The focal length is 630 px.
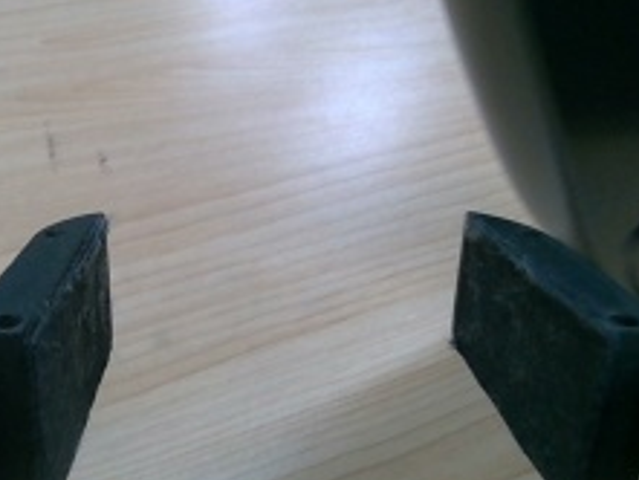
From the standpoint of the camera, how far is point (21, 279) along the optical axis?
0.252ft

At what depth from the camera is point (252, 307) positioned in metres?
0.221

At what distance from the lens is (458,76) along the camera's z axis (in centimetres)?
34.7

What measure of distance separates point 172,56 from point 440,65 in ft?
0.482

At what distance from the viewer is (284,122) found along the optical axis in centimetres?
30.1

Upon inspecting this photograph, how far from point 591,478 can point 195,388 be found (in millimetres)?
137

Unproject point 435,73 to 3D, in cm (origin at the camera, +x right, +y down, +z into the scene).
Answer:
(6.0, -8.9, 34.7)

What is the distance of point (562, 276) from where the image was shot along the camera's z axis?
87mm

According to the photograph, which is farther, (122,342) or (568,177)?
(122,342)

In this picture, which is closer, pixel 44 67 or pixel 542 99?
pixel 542 99

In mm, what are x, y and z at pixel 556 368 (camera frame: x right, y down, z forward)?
(29, 16, 83)

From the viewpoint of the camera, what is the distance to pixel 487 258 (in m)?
0.098

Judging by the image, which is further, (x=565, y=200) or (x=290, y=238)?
(x=290, y=238)

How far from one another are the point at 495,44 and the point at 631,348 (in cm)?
6.6

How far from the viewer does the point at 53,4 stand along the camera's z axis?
365 millimetres

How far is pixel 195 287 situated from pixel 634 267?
0.134 metres

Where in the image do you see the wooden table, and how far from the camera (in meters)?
(44, 65), 0.316 meters

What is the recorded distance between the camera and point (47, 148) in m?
0.268
